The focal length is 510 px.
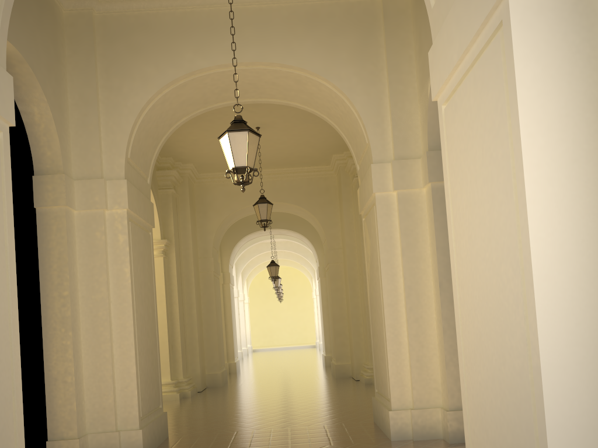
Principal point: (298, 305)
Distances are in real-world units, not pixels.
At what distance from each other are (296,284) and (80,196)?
35526 mm

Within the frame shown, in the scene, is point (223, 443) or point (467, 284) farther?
point (223, 443)

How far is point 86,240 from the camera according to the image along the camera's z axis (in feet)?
23.7

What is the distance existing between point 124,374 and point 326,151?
379 inches

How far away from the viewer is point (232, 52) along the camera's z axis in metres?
7.47

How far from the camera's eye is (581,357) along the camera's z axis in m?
2.87

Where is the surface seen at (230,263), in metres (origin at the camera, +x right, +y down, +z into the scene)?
(-2.78, -1.72, 20.92)

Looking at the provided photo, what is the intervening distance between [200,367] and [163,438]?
6.52 m

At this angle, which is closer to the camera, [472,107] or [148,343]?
[472,107]

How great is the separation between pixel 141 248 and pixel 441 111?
5.25 meters

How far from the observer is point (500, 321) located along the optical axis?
133 inches

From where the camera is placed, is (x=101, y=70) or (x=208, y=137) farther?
(x=208, y=137)

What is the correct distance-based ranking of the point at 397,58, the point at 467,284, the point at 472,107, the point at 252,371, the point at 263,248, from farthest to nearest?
the point at 263,248, the point at 252,371, the point at 397,58, the point at 467,284, the point at 472,107

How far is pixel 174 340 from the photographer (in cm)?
1398

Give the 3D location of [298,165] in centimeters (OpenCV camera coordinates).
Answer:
(-1, -429, 1563)

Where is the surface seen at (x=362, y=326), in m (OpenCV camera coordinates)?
(1.85, 0.62, 14.77)

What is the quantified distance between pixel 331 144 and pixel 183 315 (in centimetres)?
632

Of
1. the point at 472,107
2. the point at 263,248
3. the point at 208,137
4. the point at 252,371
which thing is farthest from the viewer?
the point at 263,248

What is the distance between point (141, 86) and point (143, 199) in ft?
5.53

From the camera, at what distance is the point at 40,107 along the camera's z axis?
6657mm

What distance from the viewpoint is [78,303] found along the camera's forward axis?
7.16m

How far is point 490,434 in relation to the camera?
3.68 metres

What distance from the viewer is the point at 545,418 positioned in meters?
2.86
